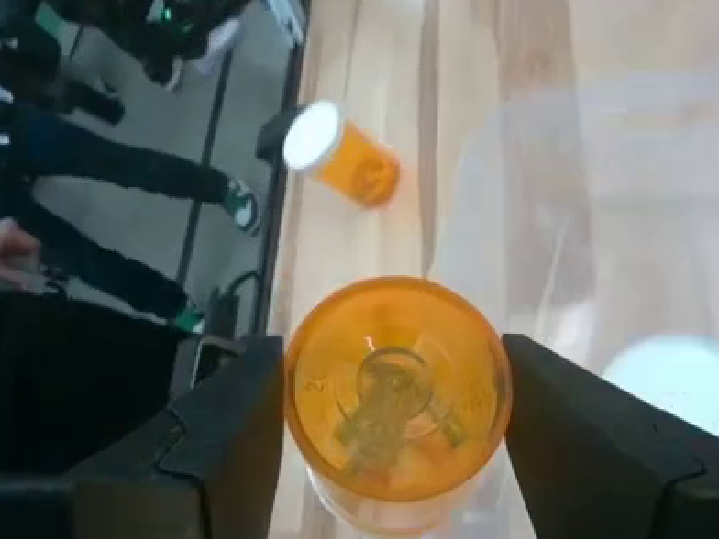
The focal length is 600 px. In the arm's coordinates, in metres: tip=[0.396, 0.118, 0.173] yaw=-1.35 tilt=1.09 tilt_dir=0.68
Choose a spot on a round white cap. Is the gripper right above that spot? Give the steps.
Round white cap: at (683, 371)
Going straight down, the gripper lands at: (395, 360)
Gap right in the image ≈ 0.029 m
Gap up in the image ≈ 0.021 m
Image right, in the arm's axes = (cos(yaw), sin(yaw)) = (cos(-1.35), sin(-1.35)) = (0.219, -0.976)
Image up, in the arm's axes = (-sin(yaw), cos(yaw)) = (0.976, 0.219)
Move = gap right × image right + gap up × image up = 0.029 × (0.219, -0.976) + 0.021 × (0.976, 0.219) = (0.027, -0.024) m
New position = tip + move = (0.396, 0.118) + (0.027, -0.024) = (0.423, 0.094) m
Length of the move = √(0.027² + (-0.024)²) = 0.036 m
Lined up (within 0.02 m)? 0.036 ≥ 0.02, so no
